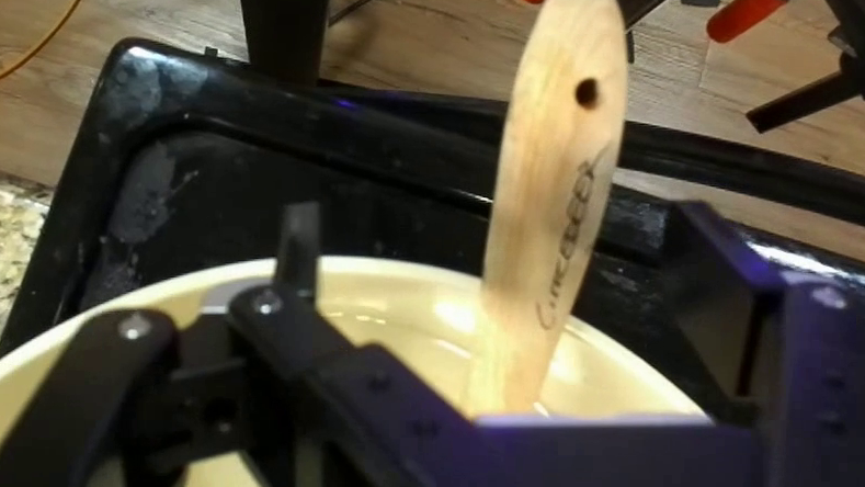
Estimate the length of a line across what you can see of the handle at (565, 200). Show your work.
Physical size ≈ 2.3 cm
Opposite edges: (494, 188), (605, 208)
Size in the image = √((605 - 494)² + (208 - 188)²) = 113 px
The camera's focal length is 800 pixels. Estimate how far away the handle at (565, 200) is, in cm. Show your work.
Depth = focal length × physical size / size in the image = 800 × 2.3 / 113 = 16.3 cm
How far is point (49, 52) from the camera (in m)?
1.227
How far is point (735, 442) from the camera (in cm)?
9.3
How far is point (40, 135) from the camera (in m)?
1.205
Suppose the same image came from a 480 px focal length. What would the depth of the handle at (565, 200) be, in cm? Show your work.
Depth = focal length × physical size / size in the image = 480 × 2.3 / 113 = 9.8 cm
